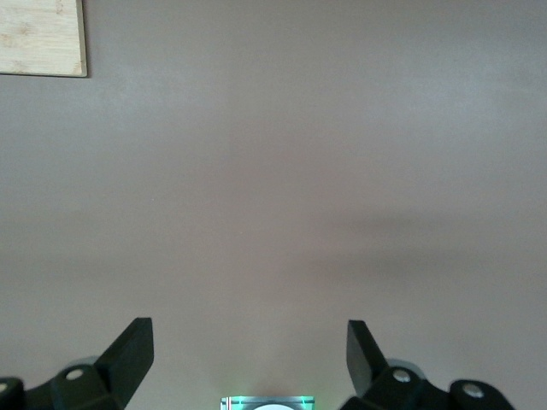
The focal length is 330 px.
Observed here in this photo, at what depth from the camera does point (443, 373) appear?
0.688m

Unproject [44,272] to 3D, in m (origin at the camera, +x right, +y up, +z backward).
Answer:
(-0.431, -0.124, -0.610)

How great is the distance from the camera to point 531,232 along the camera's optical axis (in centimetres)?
63.0

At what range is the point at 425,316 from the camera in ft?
2.160

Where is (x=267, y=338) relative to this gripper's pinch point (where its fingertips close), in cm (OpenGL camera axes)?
(-0.6, -20.3, -49.2)

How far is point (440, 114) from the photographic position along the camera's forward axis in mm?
578

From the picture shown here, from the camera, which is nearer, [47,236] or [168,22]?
[168,22]

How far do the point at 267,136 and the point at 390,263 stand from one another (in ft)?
1.092

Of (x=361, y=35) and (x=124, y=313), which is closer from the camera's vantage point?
(x=361, y=35)

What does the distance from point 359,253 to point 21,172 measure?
24.47 inches

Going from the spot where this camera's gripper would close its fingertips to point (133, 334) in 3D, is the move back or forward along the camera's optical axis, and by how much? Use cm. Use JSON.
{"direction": "back", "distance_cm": 3.2}

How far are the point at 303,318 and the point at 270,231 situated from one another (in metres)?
0.189

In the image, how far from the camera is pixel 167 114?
0.560 meters

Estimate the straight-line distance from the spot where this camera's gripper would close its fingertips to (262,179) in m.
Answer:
0.439

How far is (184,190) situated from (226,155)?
0.098 m

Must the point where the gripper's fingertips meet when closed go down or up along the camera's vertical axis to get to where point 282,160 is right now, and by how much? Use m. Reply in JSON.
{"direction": "up", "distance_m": 0.141}

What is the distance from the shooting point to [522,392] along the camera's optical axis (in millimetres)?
705

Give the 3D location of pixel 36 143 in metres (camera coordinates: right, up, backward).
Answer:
(-0.411, 0.109, -0.562)

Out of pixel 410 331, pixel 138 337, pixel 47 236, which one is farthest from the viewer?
pixel 410 331

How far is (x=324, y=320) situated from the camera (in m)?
0.652

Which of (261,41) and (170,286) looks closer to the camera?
(261,41)

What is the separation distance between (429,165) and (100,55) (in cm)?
59.4

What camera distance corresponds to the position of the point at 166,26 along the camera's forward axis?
53.1cm

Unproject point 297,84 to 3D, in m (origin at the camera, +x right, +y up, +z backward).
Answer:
(0.038, 0.205, -0.558)

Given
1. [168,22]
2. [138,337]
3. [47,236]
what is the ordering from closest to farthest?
1. [138,337]
2. [168,22]
3. [47,236]

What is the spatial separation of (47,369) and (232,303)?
396mm

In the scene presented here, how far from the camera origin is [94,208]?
0.589m
